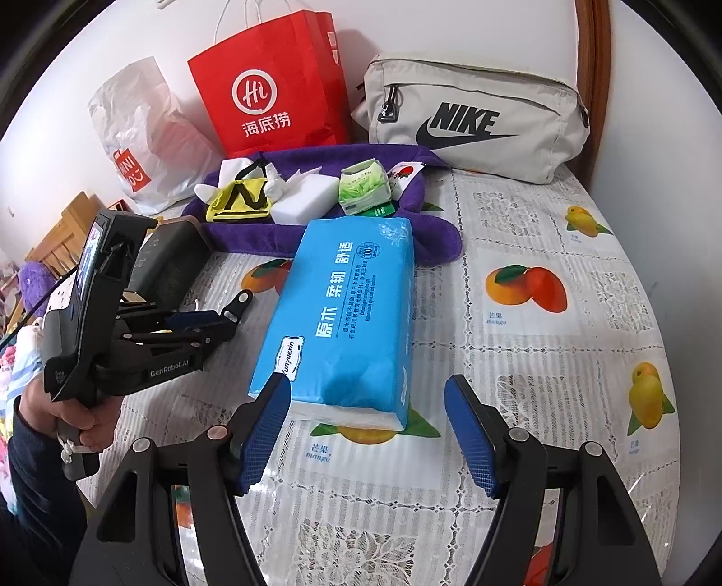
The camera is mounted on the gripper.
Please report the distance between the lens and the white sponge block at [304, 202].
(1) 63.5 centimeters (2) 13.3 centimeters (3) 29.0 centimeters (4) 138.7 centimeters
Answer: (3)
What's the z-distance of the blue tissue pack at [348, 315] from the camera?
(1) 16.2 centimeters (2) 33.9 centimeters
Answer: (1)
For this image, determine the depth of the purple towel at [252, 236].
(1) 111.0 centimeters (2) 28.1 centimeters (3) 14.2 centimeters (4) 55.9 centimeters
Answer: (2)
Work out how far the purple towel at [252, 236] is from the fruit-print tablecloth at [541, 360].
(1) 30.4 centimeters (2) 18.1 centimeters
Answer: (1)
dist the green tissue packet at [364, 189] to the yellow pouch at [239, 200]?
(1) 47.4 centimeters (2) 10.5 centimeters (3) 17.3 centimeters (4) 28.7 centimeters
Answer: (3)
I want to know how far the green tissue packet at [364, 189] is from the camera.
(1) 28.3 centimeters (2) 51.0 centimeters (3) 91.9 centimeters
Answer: (1)
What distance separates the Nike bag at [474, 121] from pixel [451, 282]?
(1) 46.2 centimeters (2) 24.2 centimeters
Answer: (2)
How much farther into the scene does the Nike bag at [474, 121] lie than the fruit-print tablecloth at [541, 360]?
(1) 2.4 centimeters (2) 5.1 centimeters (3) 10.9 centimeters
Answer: (3)
